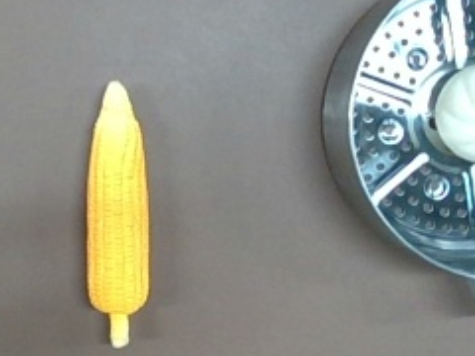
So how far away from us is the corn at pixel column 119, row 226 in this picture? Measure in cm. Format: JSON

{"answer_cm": 59.1}

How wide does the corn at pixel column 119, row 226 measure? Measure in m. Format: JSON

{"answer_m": 0.049}

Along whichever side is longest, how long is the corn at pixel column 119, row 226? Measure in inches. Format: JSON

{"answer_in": 8.4}

